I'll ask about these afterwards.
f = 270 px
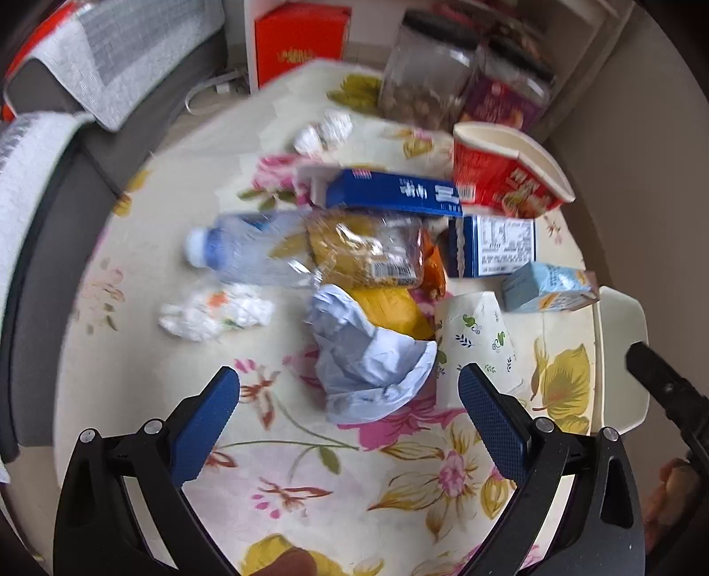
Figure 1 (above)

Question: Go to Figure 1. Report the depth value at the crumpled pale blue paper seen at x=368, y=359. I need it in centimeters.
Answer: 14.8 cm

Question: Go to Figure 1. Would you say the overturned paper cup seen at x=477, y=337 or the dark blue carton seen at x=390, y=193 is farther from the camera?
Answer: the dark blue carton

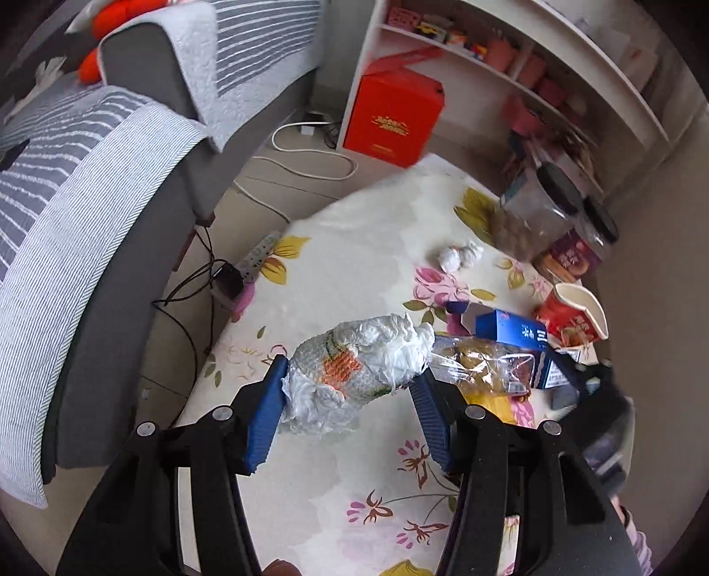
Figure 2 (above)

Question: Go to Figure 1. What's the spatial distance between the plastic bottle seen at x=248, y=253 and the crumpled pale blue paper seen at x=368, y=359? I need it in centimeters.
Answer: 14.4 cm

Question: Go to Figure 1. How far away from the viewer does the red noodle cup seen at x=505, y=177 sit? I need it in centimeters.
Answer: 23.6 cm

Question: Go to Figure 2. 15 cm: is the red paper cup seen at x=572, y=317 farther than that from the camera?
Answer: yes

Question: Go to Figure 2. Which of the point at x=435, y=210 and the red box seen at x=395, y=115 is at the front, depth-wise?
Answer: the point at x=435, y=210

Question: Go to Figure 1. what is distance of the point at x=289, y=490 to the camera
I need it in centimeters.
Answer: 16.7 cm

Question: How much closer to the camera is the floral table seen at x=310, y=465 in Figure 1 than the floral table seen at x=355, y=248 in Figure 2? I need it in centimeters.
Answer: 17.0 cm

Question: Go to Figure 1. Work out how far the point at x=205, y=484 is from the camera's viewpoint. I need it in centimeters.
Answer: 15.7 cm

